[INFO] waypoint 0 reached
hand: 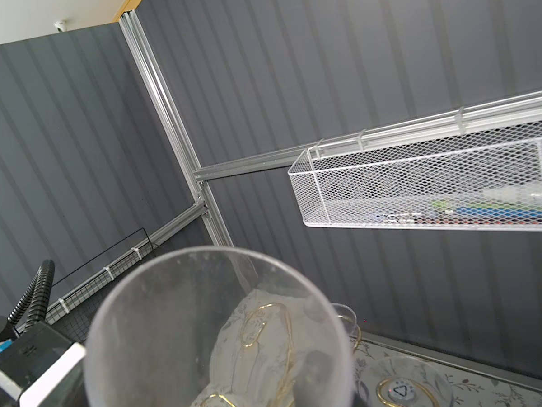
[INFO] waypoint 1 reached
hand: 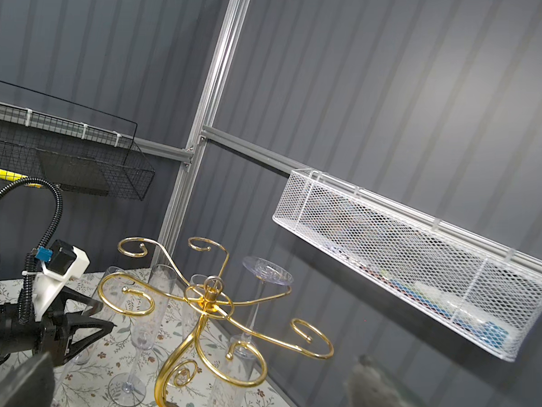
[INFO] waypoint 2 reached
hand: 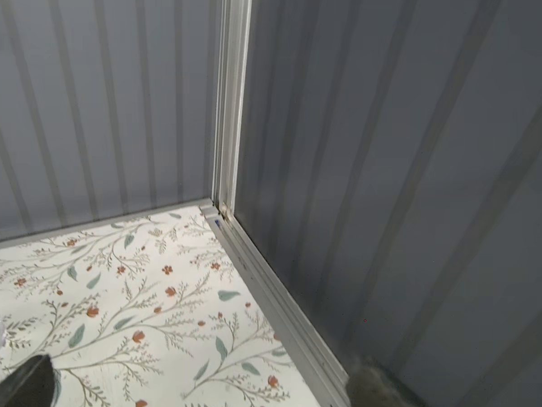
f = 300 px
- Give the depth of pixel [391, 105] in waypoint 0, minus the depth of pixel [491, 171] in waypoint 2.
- 32.0 cm.
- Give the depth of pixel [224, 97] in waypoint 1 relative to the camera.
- 94.5 cm.
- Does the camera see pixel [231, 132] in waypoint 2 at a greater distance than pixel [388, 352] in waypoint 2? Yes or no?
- Yes.
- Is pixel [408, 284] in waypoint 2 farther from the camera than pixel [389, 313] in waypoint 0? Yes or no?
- No.
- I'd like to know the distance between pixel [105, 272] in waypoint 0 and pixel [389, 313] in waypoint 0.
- 69.3 cm.
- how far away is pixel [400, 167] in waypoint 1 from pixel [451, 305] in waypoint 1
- 24.7 cm.
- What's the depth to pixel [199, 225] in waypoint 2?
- 53.6 cm.
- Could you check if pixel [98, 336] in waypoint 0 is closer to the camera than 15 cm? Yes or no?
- Yes.
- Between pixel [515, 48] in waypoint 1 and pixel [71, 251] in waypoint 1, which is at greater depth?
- Pixel [515, 48] in waypoint 1.
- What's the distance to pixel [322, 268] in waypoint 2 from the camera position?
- 42.5 cm.
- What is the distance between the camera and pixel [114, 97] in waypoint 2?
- 43.8 cm.
